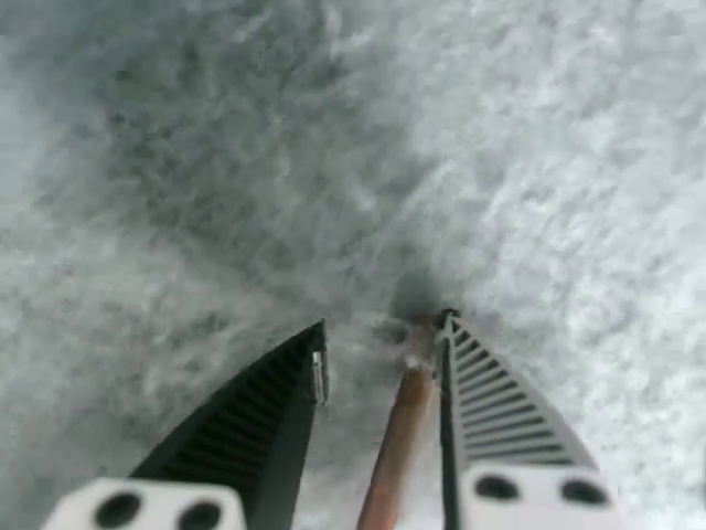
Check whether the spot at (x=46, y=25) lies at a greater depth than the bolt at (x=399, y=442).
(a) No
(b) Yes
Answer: a
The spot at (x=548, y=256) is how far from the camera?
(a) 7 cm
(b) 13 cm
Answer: b
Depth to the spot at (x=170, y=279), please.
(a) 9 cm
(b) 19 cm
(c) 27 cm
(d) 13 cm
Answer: d
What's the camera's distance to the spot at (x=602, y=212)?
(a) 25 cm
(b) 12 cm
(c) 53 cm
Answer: b
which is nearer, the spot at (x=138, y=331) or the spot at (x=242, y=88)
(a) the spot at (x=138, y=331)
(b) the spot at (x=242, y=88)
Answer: b
